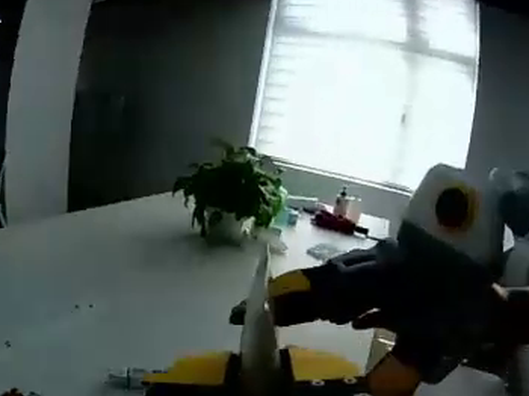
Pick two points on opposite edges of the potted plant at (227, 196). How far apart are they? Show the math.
Physical size ≈ 36.2 cm
Endpoints: (198, 224), (266, 160)
Size in pixels = √((266 - 198)² + (224 - 160)²) = 93 px
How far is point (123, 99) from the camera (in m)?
3.181
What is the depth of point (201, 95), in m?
2.806
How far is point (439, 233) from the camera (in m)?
0.169
